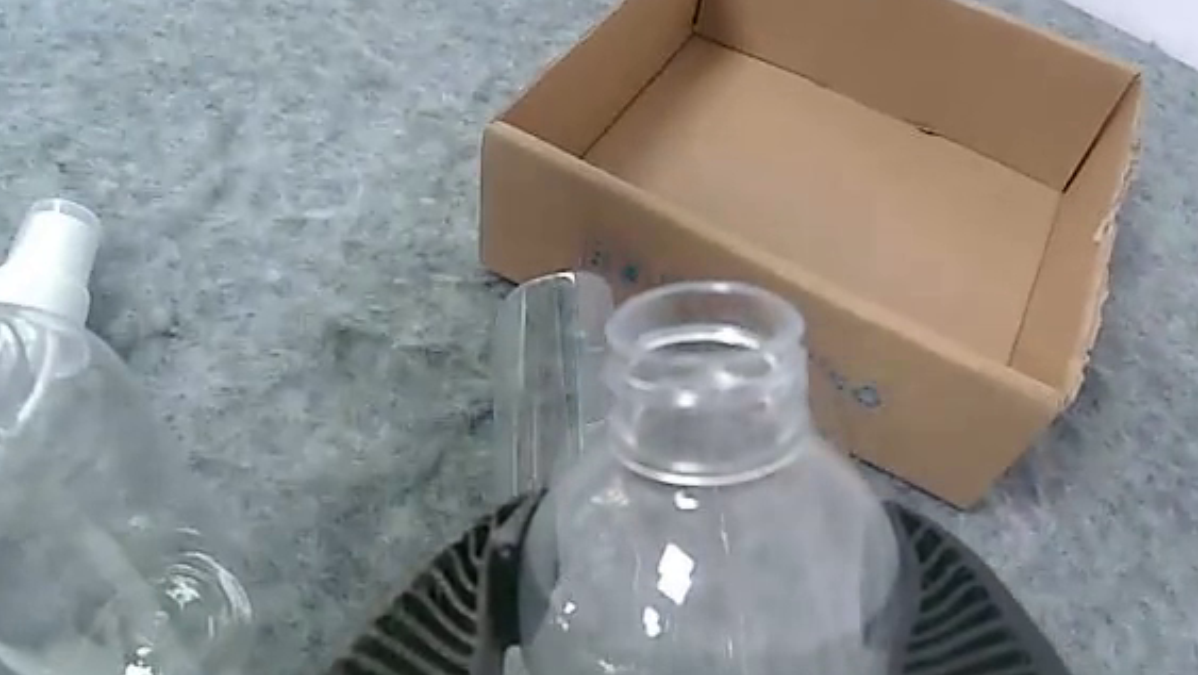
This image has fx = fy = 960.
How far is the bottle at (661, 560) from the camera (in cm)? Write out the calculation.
Actual size ≈ 4.3 cm
Endpoints: (522, 560), (899, 560)
Size in the image = 899 − 522 = 377 px
Distance = focal length × actual size / size in the image = 960 × 4.3 / 377 = 10.9 cm
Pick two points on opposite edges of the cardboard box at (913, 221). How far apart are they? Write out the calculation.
Actual size ≈ 15.4 cm
Endpoints: (573, 51), (1098, 314)
Size in the image = √((1098 − 573)² + (314 − 51)²) = 587 px
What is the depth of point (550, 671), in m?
0.108
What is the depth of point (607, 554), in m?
0.106
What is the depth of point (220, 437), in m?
0.227
